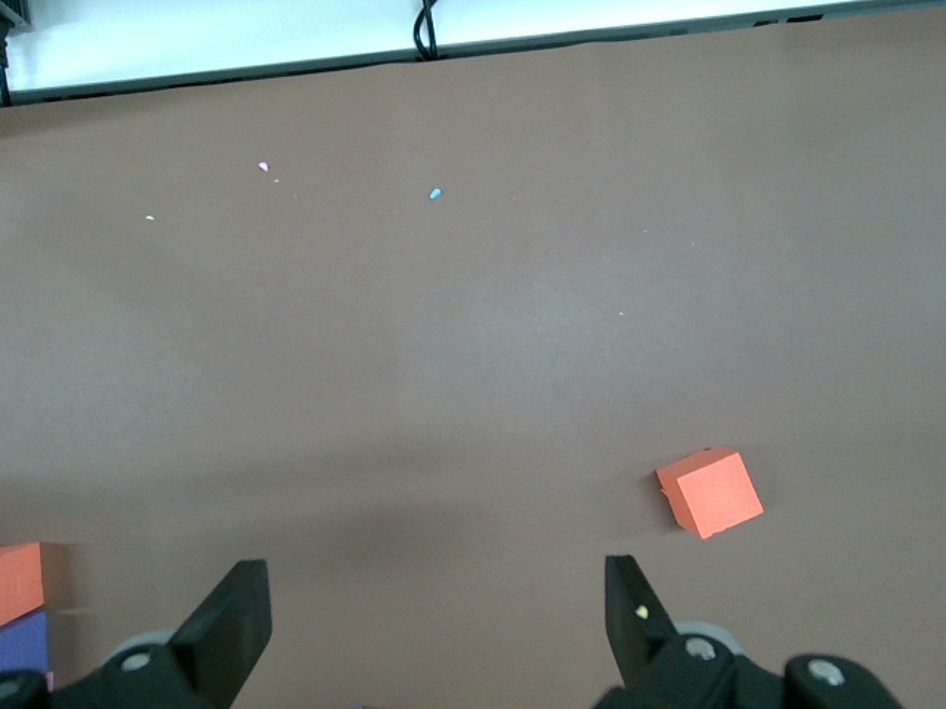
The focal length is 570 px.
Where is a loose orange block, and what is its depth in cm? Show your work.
Pixel: (710, 491)
Opposite edges: (672, 508), (749, 474)
Size in the image = √((749 - 672)² + (508 - 474)²) = 84 px
True size ≈ 7.7 cm
Distance from the camera = focal length × true size / size in the image = 570 × 7.7 / 84 = 52.2 cm
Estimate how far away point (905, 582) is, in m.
0.563
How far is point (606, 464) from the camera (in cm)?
56.7
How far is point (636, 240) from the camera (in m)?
0.576
